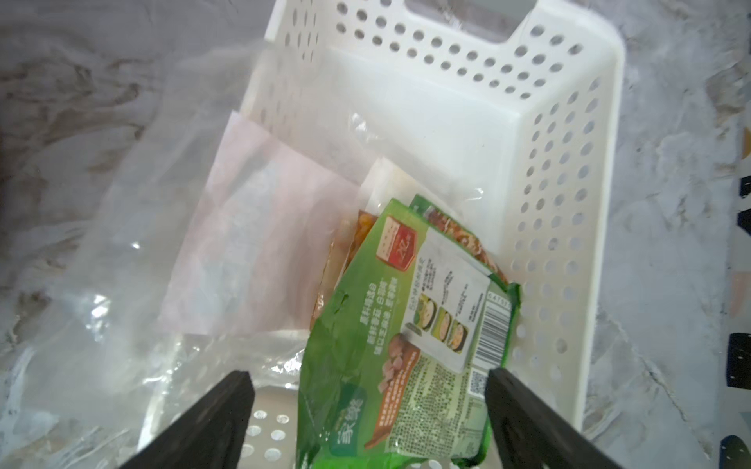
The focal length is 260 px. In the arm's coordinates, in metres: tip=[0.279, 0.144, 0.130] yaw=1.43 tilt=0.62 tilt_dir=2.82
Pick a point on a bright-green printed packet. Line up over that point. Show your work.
Bright-green printed packet: pixel (406, 345)
Spot straight below the gripper: (362, 355)
Offset right in the picture ≈ 0.024 m
Offset up in the picture ≈ 0.001 m
Picture right, in the arm's axes = (cos(yaw), sin(yaw)) = (cos(1.43), sin(1.43)) = (0.140, 0.990)
Picture up, in the arm's axes = (-sin(yaw), cos(yaw)) = (-0.990, 0.140)
Move = offset right × picture right + offset up × picture up = 0.024 × (0.140, 0.990) + 0.001 × (-0.990, 0.140) = (0.002, 0.024) m
New position = tip + move = (0.279, 0.144) + (0.002, 0.024) = (0.281, 0.168) m
Distance to move = √(0.002² + 0.024²) = 0.024 m
Already lined up (within 0.02 m)? 0.024 ≥ 0.02, so no
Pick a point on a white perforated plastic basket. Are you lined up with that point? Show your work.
White perforated plastic basket: pixel (569, 163)
Spot straight below the gripper: (362, 355)
Offset right in the picture ≈ 0.145 m
Offset up in the picture ≈ 0.109 m
Picture right, in the arm's axes = (cos(yaw), sin(yaw)) = (cos(1.43), sin(1.43)) = (0.140, 0.990)
Picture up, in the arm's axes = (-sin(yaw), cos(yaw)) = (-0.990, 0.140)
Move = offset right × picture right + offset up × picture up = 0.145 × (0.140, 0.990) + 0.109 × (-0.990, 0.140) = (-0.088, 0.159) m
New position = tip + move = (0.279, 0.144) + (-0.088, 0.159) = (0.191, 0.303) m
Distance to move = √((-0.088)² + 0.159²) = 0.182 m
Lined up (within 0.02 m)? 0.182 ≥ 0.02, so no
